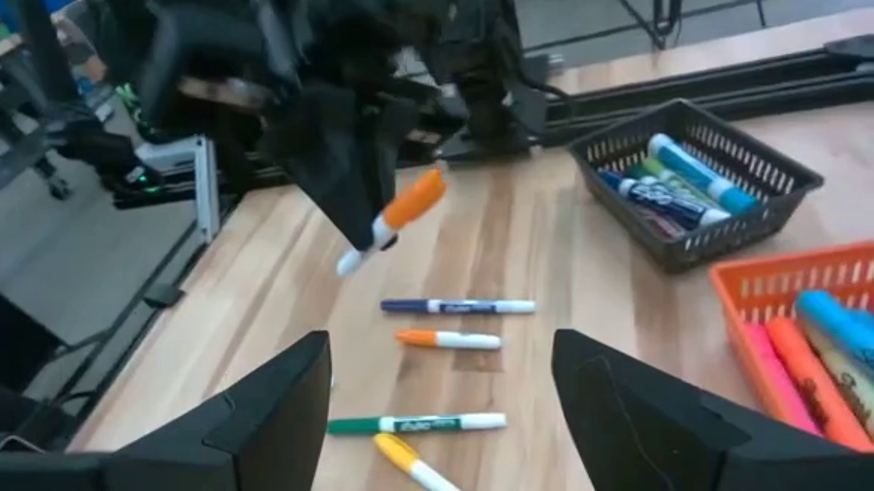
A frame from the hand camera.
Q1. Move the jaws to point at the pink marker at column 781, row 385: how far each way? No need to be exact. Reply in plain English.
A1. 8 inches right and 4 inches down should do it.

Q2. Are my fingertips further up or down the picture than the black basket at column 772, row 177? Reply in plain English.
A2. The fingertips are further down in the picture.

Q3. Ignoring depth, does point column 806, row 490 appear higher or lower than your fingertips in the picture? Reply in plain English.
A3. In the picture, point column 806, row 490 appears lower than the fingertips.

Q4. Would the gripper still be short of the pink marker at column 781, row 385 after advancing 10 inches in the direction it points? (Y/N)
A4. N

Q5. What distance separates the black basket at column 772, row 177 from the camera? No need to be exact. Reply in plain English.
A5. I'd estimate 14 inches.

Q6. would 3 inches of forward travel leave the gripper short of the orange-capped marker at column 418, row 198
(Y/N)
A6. Y

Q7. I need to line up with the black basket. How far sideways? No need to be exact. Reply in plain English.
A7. Looks like 10 inches right.

